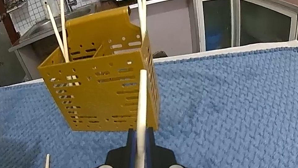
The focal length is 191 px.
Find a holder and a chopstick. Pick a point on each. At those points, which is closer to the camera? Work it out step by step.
Holder: at (105, 78), depth ≈ 23.5 cm
Chopstick: at (141, 115), depth ≈ 13.6 cm
Compare the depths: 13.6 < 23.5
Answer: chopstick
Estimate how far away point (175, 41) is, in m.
1.269
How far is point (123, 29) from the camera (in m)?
0.271
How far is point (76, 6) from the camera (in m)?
1.392
